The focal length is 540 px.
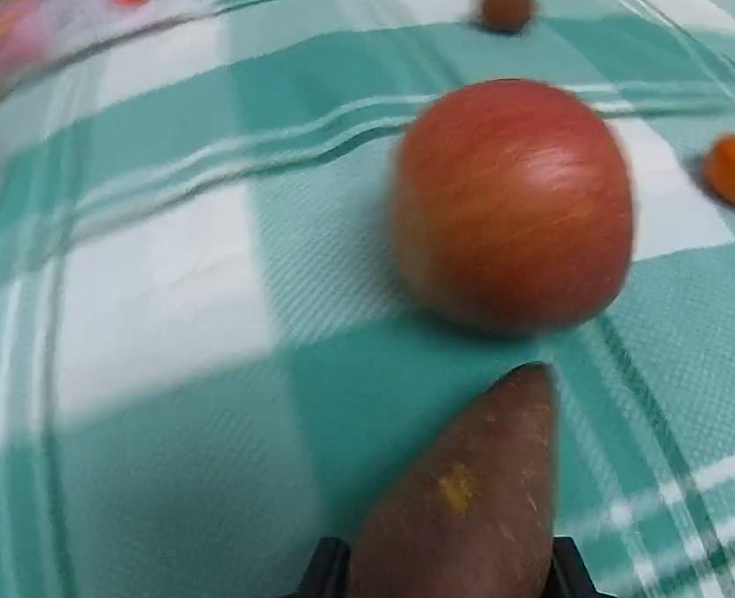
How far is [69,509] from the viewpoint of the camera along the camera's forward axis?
13.2 centimetres

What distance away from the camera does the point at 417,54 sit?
24.3cm

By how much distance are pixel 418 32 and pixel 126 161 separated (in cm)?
15.3

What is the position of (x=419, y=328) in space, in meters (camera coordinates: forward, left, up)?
(0.154, -0.015, -0.008)

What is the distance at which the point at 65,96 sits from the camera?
266mm

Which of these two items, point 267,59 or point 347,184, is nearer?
point 347,184

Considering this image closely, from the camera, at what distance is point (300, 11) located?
28.2 centimetres

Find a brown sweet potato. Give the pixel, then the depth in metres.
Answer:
[450,561], 0.085 metres

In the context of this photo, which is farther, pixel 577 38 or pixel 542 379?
pixel 577 38

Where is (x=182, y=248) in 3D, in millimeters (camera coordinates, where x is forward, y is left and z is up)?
(182, 64, 19)

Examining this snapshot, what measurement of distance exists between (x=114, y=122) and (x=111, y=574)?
0.205 meters

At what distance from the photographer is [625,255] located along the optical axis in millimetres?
113

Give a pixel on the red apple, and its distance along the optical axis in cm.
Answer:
(511, 202), 10.5 cm

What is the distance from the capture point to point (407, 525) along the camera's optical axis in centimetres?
9.3

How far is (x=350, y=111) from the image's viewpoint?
8.55 inches

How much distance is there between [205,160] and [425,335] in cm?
12.0

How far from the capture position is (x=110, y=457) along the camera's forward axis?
0.460 ft

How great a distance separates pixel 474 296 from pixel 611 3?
289 mm

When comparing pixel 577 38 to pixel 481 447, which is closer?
pixel 481 447
